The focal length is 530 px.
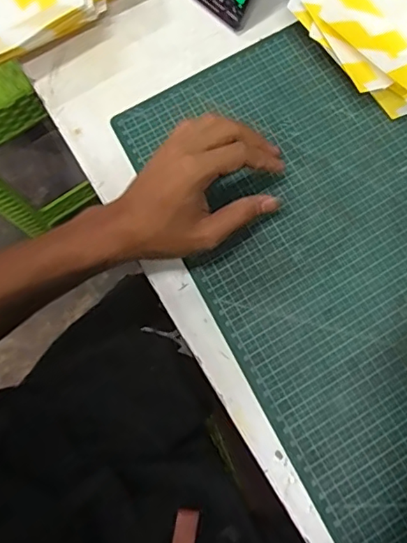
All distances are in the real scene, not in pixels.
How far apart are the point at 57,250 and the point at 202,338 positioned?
0.130m

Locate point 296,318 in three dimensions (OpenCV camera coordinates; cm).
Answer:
(7.5, 3.5, 42.7)

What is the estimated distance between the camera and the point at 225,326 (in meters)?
0.435

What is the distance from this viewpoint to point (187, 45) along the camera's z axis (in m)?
0.477

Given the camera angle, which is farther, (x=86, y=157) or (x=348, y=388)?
(x=86, y=157)

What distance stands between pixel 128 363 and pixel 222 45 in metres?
0.320

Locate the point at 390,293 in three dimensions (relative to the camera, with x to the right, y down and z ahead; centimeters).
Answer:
(15.1, 1.7, 41.7)

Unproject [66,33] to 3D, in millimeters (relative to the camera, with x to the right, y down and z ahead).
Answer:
(-123, -216, 472)

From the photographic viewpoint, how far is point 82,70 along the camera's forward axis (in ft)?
1.609

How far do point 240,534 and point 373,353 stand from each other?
24.8 centimetres

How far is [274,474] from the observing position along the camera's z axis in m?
0.419

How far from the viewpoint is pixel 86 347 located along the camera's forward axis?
577 millimetres

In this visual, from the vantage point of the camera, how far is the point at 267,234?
439mm

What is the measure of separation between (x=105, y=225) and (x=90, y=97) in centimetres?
14.9

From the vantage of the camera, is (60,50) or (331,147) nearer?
(331,147)

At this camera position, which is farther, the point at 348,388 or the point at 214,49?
the point at 214,49

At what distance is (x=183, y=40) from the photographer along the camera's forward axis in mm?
478

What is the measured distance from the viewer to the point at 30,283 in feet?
1.359

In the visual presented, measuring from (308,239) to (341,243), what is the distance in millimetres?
27

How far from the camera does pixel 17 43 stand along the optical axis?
45.1 cm

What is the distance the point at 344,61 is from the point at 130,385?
0.360 metres
